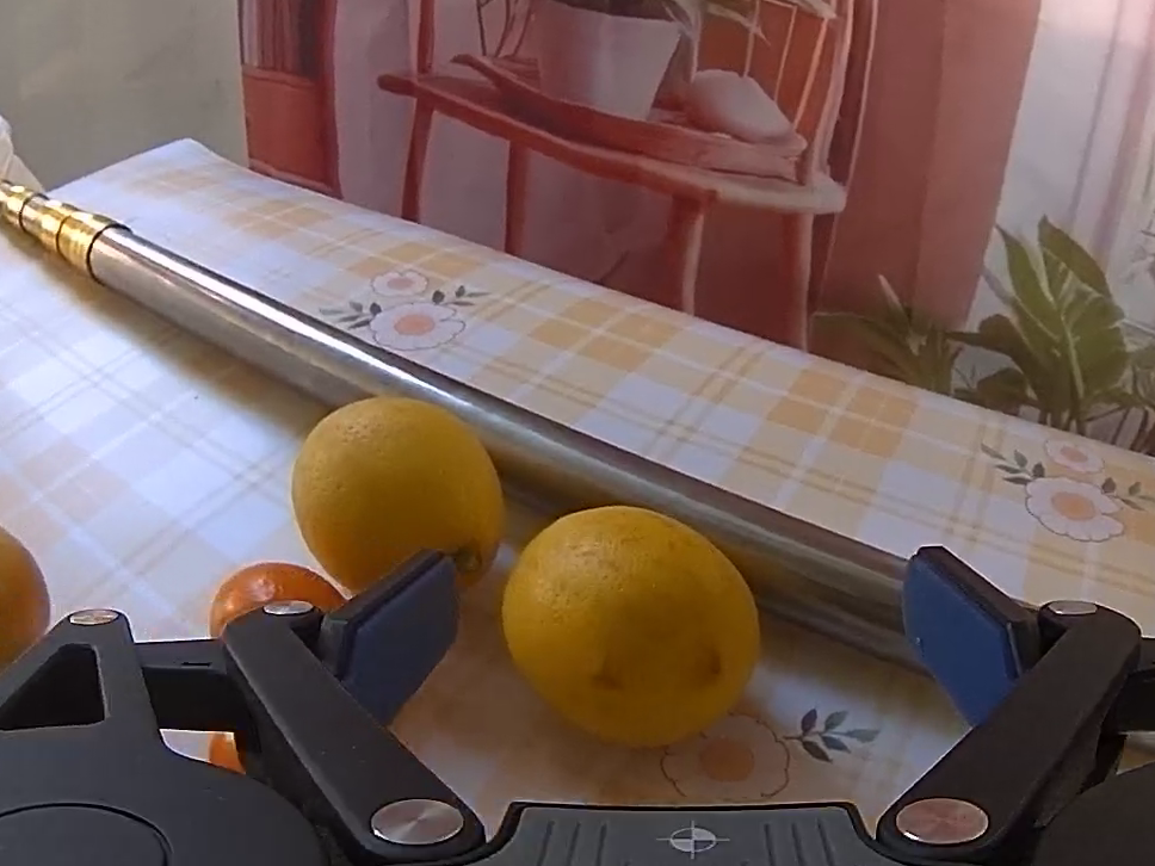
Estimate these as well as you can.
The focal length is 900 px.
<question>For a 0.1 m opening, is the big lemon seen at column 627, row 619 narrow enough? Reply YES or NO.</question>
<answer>YES</answer>
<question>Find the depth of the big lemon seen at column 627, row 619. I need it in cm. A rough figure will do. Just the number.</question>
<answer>18</answer>
